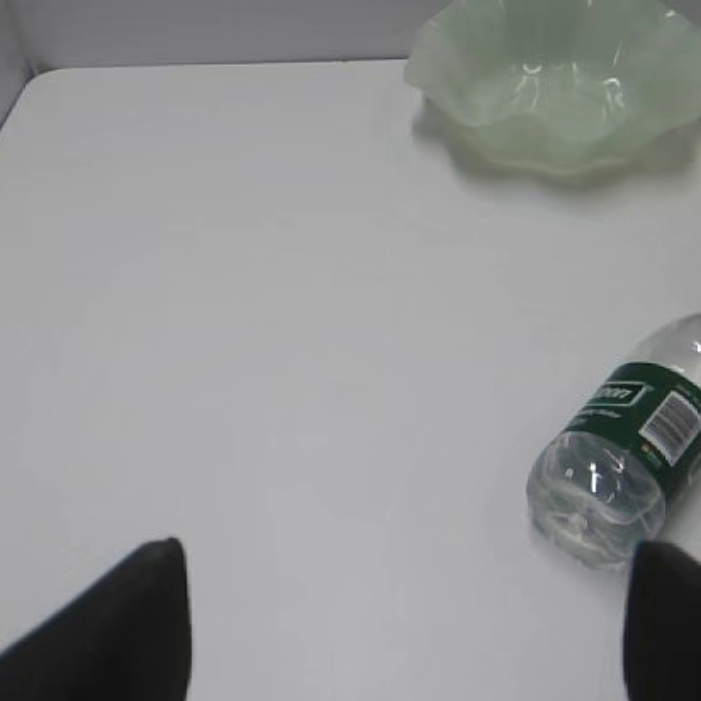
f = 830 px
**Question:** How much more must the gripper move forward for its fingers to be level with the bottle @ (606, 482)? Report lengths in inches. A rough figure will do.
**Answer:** 8in

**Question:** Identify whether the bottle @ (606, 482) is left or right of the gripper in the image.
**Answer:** right

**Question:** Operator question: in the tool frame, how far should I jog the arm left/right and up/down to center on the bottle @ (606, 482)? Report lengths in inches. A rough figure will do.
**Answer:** right 3in, down 4in

